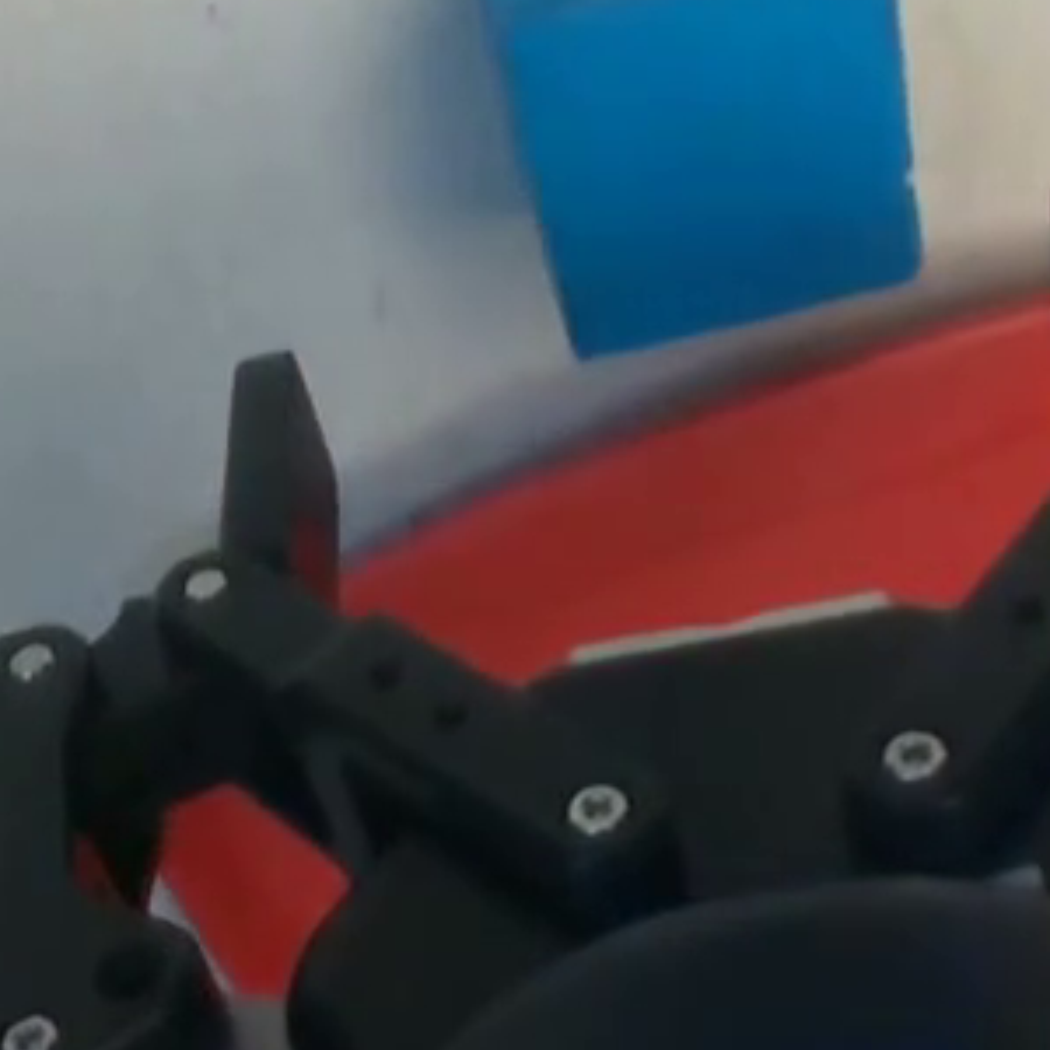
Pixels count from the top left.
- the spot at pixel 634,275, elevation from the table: 50 mm.
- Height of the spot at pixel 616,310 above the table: 50 mm.
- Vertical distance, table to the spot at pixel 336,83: 0 mm.
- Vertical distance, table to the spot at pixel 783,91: 51 mm.
